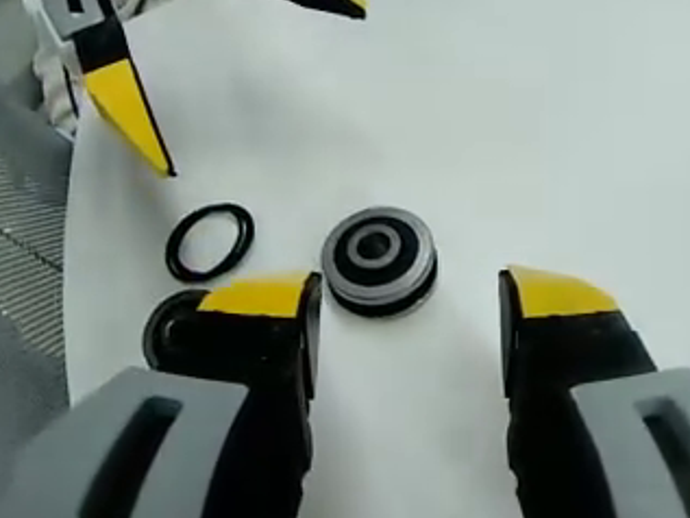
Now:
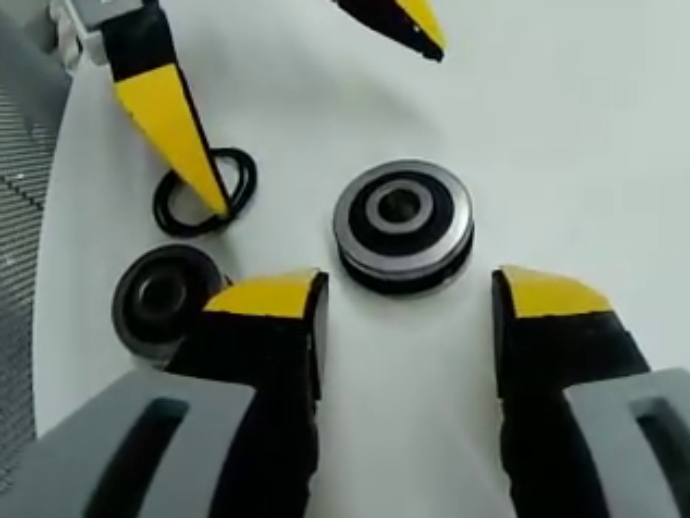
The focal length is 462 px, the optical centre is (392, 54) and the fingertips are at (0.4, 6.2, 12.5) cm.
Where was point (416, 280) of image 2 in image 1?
[390, 304]
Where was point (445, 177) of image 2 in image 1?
[412, 220]
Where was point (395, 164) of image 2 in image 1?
[370, 210]
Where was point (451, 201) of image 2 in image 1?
[416, 240]
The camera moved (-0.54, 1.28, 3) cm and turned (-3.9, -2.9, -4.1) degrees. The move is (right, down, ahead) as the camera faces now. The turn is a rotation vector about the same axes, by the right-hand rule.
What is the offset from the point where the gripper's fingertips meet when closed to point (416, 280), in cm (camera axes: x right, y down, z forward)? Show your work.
Match in image 1: (390, 304)
Lens distortion: too large to triangulate
Depth by eye ≈ 12.1 cm
Right of the camera ≈ 0.7 cm
Down from the camera ≈ 6.5 cm
From the fingertips = (right, down, depth) − fingertips = (0.7, 6.5, 12.1) − (0.4, 6.2, 12.5) = (0.3, 0.3, -0.4) cm
If I closed now, would that point be between the fingertips? yes
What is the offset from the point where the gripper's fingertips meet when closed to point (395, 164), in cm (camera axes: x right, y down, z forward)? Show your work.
Match in image 1: (370, 210)
Lens distortion: too large to triangulate
Depth by eye ≈ 14.9 cm
Right of the camera = (x − centre x) × depth / focal length = (395 − 392) × 14.9 / 462 = 0.1 cm
Down from the camera = (y − centre y) × depth / focal length = (164 − 54) × 14.9 / 462 = 3.5 cm
From the fingertips = (right, down, depth) − fingertips = (0.1, 3.5, 14.9) − (0.4, 6.2, 12.5) = (-0.3, -2.7, 2.4) cm
If I closed now, would that point be between the fingertips? no
